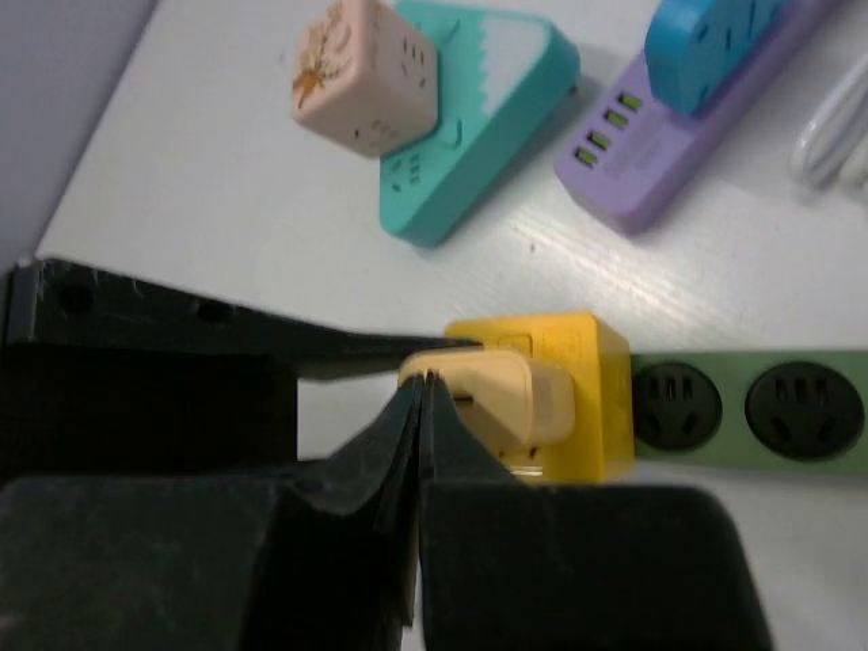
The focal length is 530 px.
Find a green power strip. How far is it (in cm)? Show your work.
Pixel: (784, 410)
Edges: (750, 353), (750, 468)
Size in pixels = 468 - 353 = 115 px
Actual size ≈ 4.4 cm
Depth = focal length * actual size / size in pixels = 530 * 4.4 / 115 = 20.3 cm
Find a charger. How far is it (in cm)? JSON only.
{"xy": [830, 149], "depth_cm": 22.0}
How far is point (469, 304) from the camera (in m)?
0.303
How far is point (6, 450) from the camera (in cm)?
11.7
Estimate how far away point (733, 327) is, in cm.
23.6
